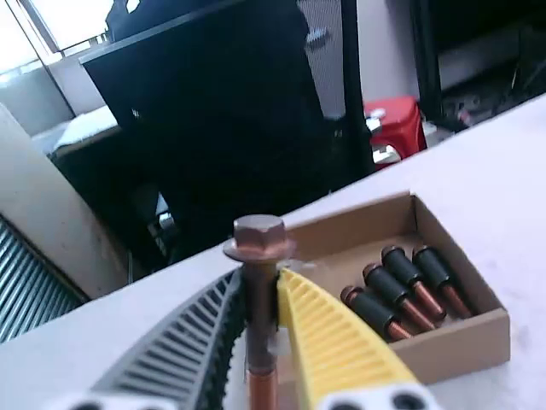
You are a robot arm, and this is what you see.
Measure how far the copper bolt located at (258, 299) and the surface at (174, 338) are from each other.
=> 3.4 cm
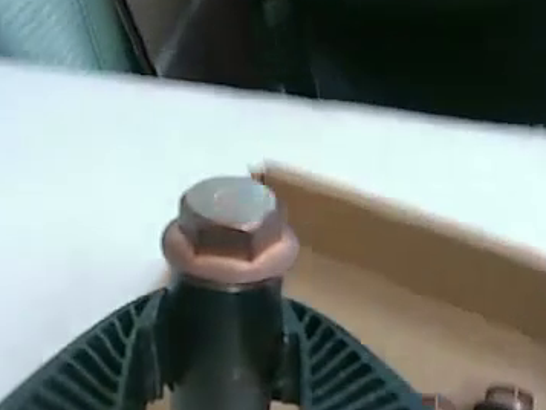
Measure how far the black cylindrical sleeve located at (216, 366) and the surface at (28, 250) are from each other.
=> 24.2 cm
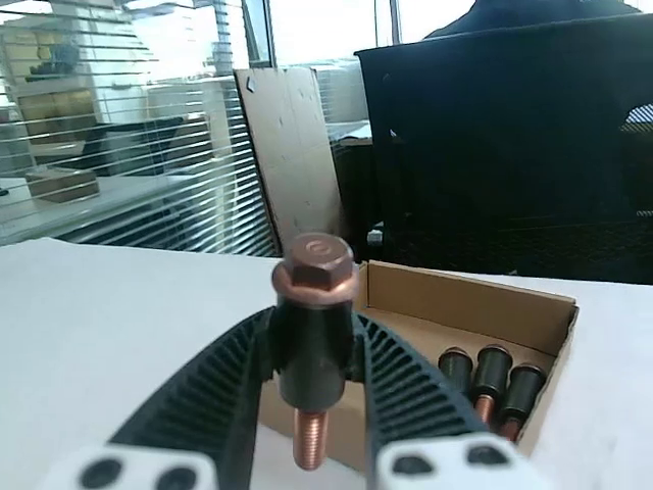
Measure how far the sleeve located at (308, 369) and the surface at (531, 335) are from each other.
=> 24.1 cm
